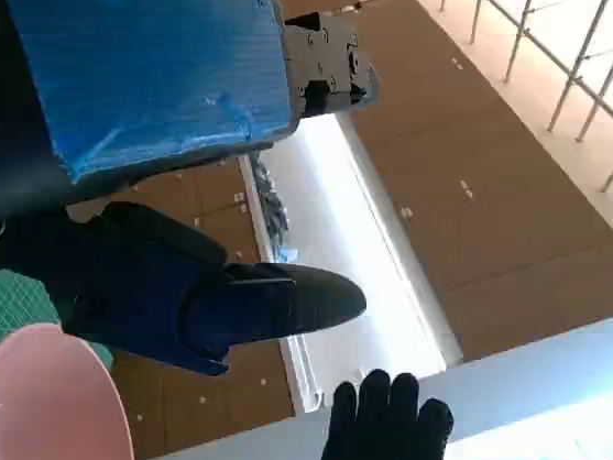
Which is farther out, the point at x=559, y=131 or the point at x=231, y=244?
(1) the point at x=231, y=244
(2) the point at x=559, y=131
Answer: 2
Which is farther out, the point at x=381, y=166 or the point at x=316, y=424?
(1) the point at x=381, y=166
(2) the point at x=316, y=424
Answer: 1
Which is farther out, the point at x=565, y=188 or the point at x=555, y=46?
(1) the point at x=555, y=46
(2) the point at x=565, y=188
Answer: 1
depth of the point at x=532, y=210
(1) 0.59 m
(2) 1.12 m
(3) 2.13 m
(4) 4.05 m
Answer: 3
Calculate the distance from the point at x=565, y=188 to the point at x=316, y=424.
(1) 7.90 m
(2) 0.89 m
(3) 1.84 m
(4) 3.82 m
Answer: 3
